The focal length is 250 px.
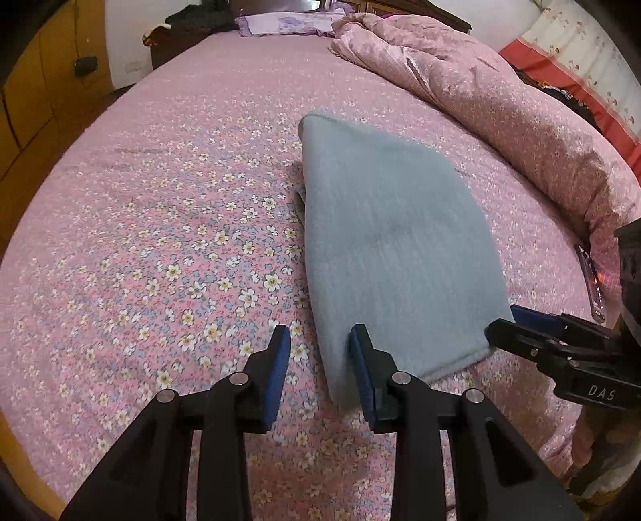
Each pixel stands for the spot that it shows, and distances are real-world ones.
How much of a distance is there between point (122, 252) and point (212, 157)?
133 millimetres

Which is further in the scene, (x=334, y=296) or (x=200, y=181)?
(x=200, y=181)

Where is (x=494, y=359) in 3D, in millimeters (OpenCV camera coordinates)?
(154, 80, 166)

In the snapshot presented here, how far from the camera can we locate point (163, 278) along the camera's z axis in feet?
0.49

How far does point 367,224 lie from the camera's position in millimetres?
151

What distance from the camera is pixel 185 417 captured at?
0.198ft

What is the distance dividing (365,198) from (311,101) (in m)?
0.28

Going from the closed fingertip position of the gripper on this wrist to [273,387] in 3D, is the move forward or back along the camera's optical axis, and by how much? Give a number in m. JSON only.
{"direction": "back", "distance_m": 0.053}

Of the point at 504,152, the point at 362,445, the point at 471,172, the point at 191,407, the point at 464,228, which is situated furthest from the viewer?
the point at 504,152

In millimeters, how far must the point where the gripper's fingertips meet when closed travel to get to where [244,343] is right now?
49

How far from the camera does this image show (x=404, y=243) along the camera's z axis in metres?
0.15

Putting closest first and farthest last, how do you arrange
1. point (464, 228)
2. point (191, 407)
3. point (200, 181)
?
point (191, 407) < point (464, 228) < point (200, 181)

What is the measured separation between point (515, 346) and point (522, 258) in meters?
0.19

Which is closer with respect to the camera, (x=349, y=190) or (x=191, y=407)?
(x=191, y=407)

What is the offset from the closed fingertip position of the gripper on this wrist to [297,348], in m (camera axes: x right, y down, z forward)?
(-0.014, 0.015, 0.017)

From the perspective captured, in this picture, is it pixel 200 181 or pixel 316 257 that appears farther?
pixel 200 181

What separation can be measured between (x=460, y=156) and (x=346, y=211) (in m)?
0.32

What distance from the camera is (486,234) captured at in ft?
0.56

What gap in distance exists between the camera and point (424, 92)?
424 mm

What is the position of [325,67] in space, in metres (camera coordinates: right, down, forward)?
(0.015, -0.526, 0.482)

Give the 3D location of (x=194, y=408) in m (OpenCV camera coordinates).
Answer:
(-0.042, 0.046, 0.065)

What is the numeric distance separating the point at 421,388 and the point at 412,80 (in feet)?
2.07

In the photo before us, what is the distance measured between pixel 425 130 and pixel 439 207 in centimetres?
27.7

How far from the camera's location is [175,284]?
15.1 centimetres

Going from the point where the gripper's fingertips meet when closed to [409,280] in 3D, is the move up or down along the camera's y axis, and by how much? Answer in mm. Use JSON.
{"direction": "up", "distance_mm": 28}

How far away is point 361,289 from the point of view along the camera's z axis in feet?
0.44

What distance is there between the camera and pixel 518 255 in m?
0.24
